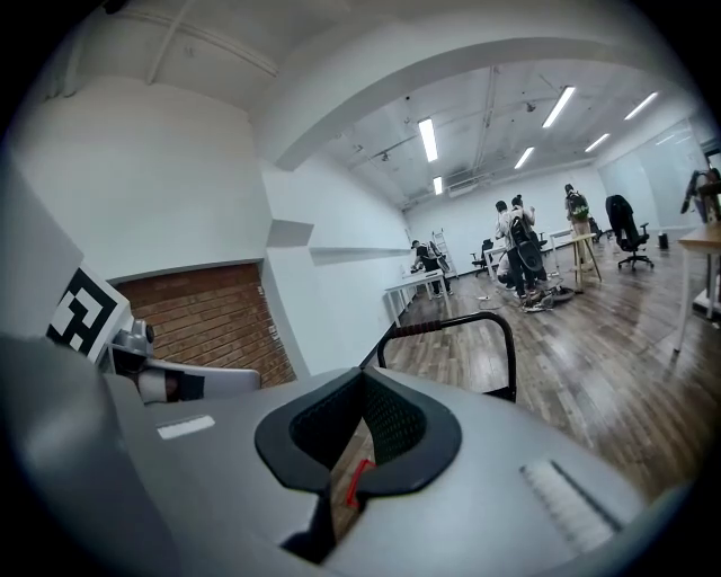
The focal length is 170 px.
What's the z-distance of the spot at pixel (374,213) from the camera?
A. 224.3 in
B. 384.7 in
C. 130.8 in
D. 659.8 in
C.
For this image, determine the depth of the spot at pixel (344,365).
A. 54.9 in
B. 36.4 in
A.
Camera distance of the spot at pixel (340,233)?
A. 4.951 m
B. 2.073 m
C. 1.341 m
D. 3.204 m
B.
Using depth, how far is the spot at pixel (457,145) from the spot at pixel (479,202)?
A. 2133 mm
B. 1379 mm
A.
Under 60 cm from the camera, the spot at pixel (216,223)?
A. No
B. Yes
A.
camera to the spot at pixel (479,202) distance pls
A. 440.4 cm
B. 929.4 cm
A.
